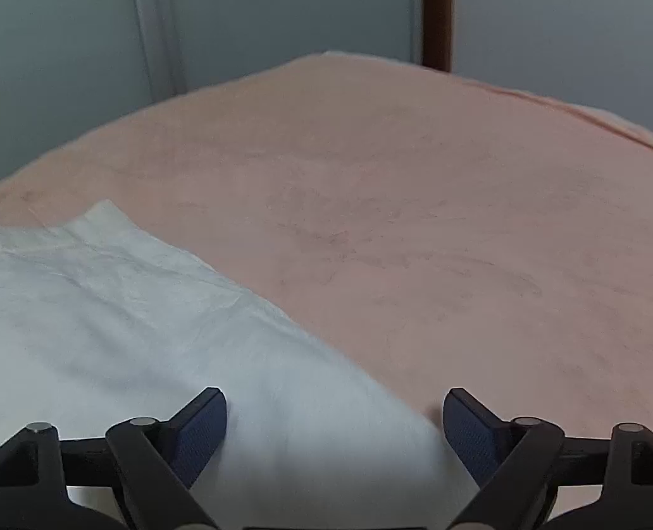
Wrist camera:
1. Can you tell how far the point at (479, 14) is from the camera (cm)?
126.9 cm.
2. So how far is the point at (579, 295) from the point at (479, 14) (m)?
Estimated: 1.364 m.
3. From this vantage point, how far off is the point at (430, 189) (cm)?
29.5 cm or so.
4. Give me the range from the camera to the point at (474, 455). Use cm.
It's about 10.7 cm away.
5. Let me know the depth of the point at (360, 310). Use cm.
22.2 cm or so.
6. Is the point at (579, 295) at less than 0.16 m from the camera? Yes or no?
no
